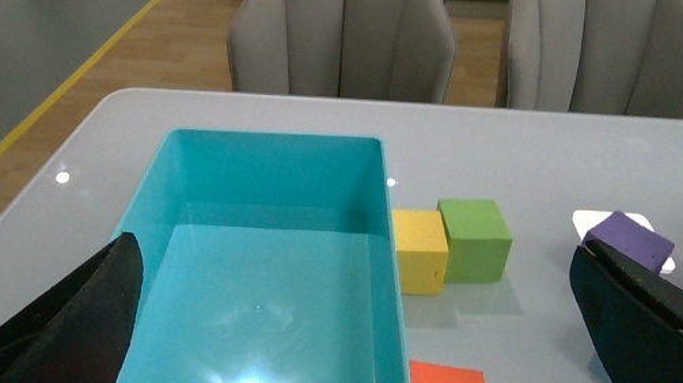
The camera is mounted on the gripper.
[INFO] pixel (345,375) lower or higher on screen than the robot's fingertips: Lower
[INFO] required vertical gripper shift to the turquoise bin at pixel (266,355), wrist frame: Down 33.3 centimeters
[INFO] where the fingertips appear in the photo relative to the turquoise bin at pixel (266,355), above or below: Above
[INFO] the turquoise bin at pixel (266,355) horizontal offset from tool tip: Left 4.1 centimeters
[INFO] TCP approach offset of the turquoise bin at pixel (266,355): 24.3 centimeters
